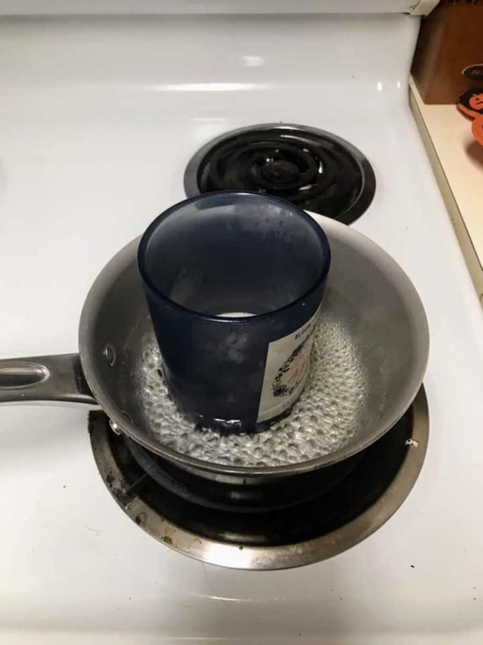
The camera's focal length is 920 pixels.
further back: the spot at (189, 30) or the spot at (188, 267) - The spot at (189, 30).
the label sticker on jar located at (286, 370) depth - 54.6cm.
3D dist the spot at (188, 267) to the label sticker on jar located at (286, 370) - 10.2cm.
